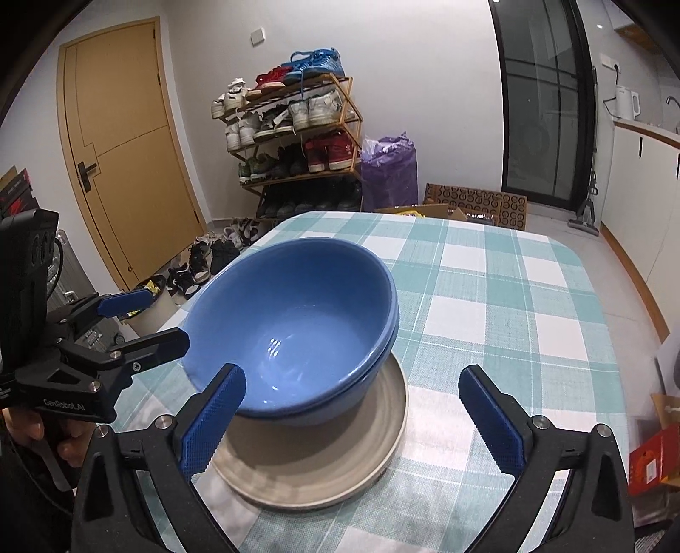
How far away from the viewer does the spot at pixel (x=457, y=468) sit?
[1] 28.2cm
[2] 10.9cm
[3] 17.5cm
Answer:
3
How far away from the viewer does the spot at pixel (x=278, y=478) sit?
[1] 17.2cm
[2] 8.8cm
Answer:
1
How far away from the viewer does the spot at pixel (x=419, y=225) sit?
[1] 109.3cm
[2] 75.5cm
[3] 36.1cm
[4] 52.2cm
Answer:
4
How far away from the viewer does the spot at pixel (x=511, y=219) sit?
[1] 214.5cm
[2] 99.6cm
[3] 461.8cm
[4] 46.3cm
Answer:
2
How far away from the viewer does the spot at pixel (x=554, y=166) sit?
[1] 122.1cm
[2] 264.7cm
Answer:
1
